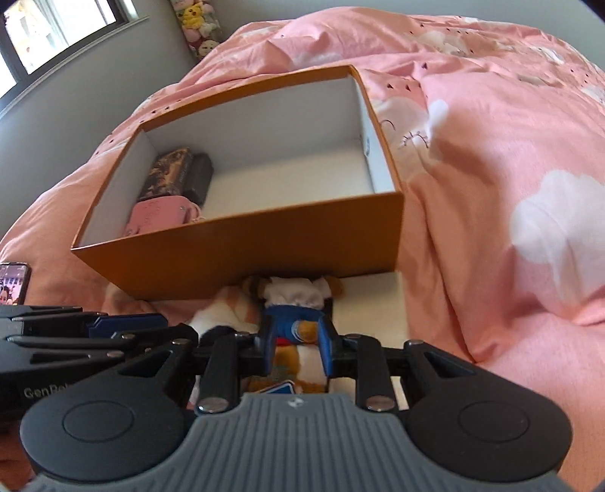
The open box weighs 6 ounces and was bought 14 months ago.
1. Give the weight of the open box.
The open box weighs 6 ounces.
2. The sailor-dressed plush dog at (298, 332) from pixel (255, 245), distance (centimetres)?
6.7 cm.
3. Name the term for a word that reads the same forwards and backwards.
A palindrome.
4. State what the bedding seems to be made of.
It seems to be made of soft woven fabric.
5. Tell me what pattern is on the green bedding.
The bedding is pink, with white cloud-like shapes.
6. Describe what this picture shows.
A black and grey gripper reaches toward plush toys lying beside an open box with a few small items inside, all on rumpled bedding.
7. Work out whether pixel (366, 29) or pixel (273, 115) is the more distant one.
Pixel (366, 29).
8. what is distance of the sailor-dressed plush dog at (298, 332) to the camera
In centimetres, please.
18.1 cm.
